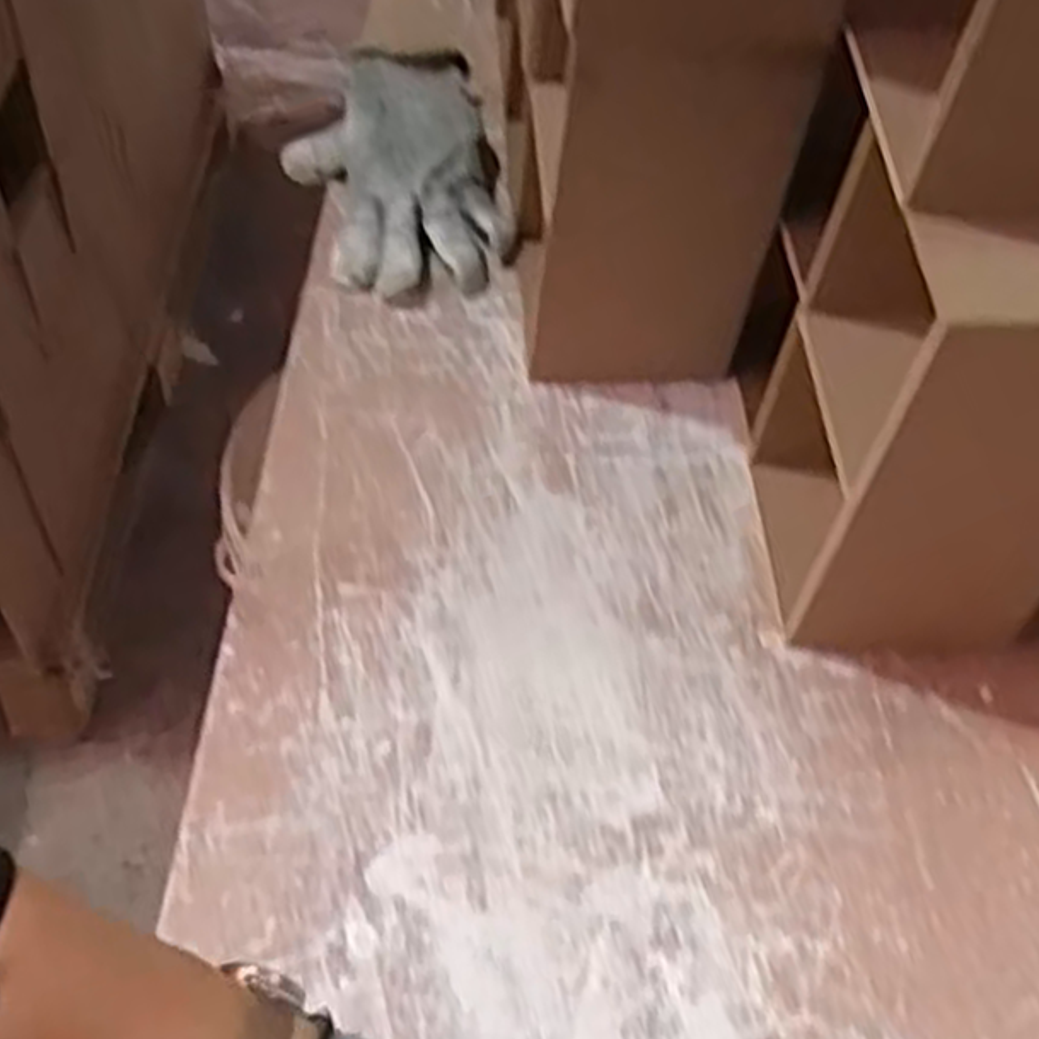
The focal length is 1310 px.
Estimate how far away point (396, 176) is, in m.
0.753
